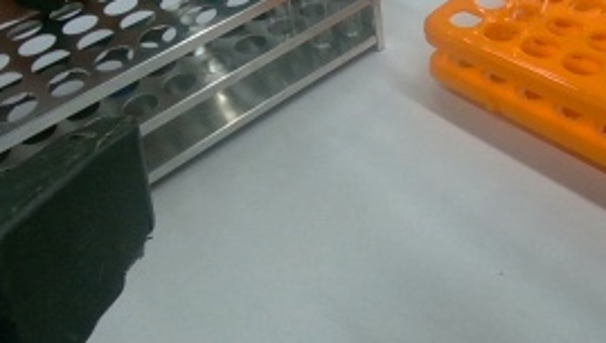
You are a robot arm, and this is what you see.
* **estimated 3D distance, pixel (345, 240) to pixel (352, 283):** 2.3 centimeters
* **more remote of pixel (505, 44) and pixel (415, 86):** Pixel (415, 86)
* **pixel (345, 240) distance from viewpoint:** 23.4 centimeters
